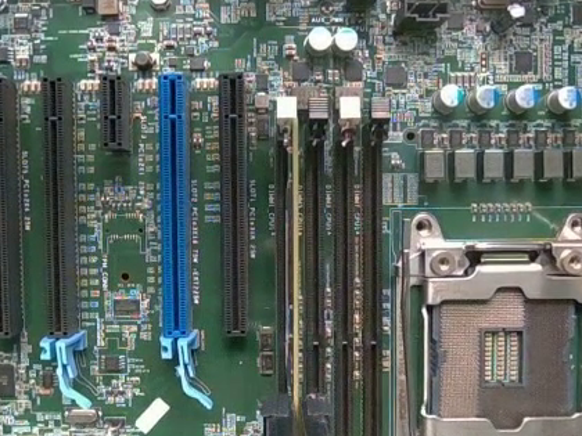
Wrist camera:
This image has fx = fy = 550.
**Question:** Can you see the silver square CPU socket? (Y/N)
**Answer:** Y.

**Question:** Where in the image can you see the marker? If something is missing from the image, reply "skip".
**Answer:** skip

